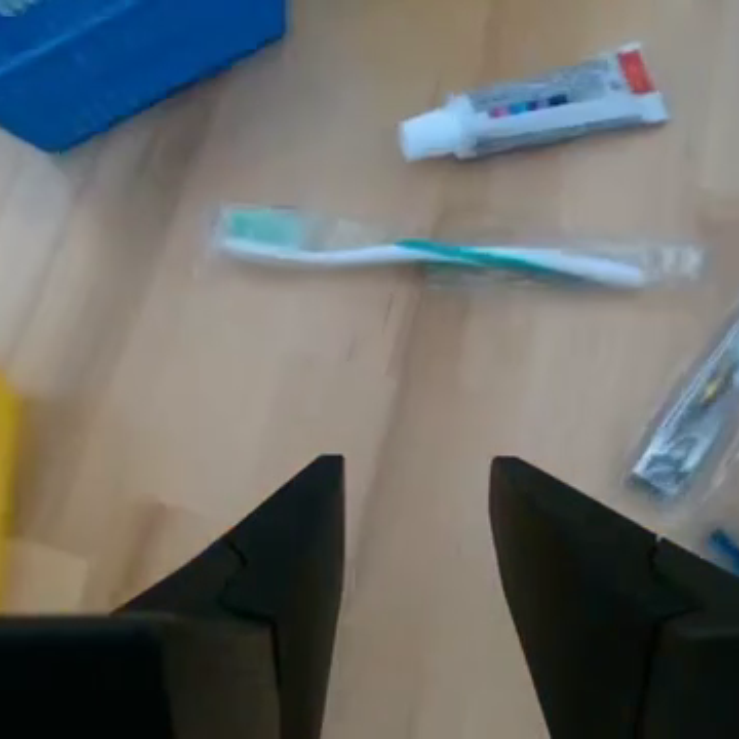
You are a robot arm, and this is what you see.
In the camera image, with column numbers increasing leftward, does the toothpaste tube at (532, 107) have a larger or smaller column number than the gripper?
smaller

If this picture were rotated 90 degrees counterclockwise, which of the green-and-white toothbrush at (458, 251) or the toothpaste tube at (532, 107) would be further left?
the toothpaste tube

Is the foil packet at (717, 391)'s center x pixel coordinate greater than the toothpaste tube at (532, 107)'s?
yes

Were this image turned on its side counterclockwise, would the green-and-white toothbrush at (458, 251) be shown above or below the foil packet at (717, 391)?
below

